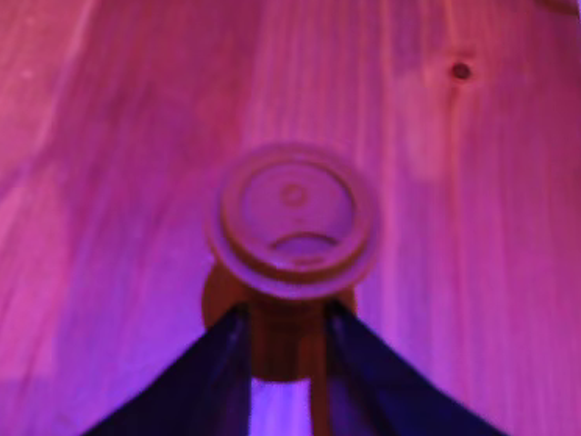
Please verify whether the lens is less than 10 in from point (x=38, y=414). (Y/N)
Y
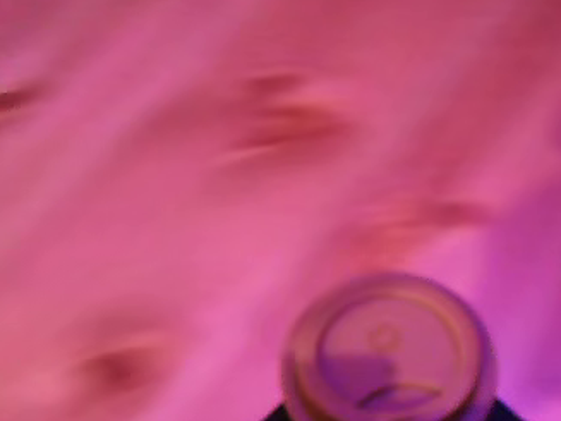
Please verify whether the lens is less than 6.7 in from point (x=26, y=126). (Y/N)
N
